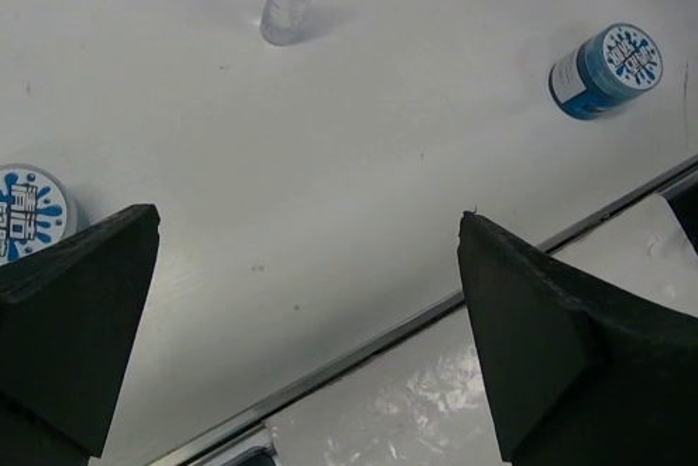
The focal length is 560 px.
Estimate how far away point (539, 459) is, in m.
0.091
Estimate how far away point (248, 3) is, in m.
0.462
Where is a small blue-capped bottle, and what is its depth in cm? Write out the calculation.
Location: (614, 68)
Endpoints: (588, 40), (621, 104)
Size in the image = √((621 - 588)² + (104 - 40)²) = 72 px
Actual size ≈ 6.1 cm
Distance from the camera = focal length × actual size / size in the image = 560 × 6.1 / 72 = 47.4 cm
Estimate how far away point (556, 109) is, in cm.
51.0
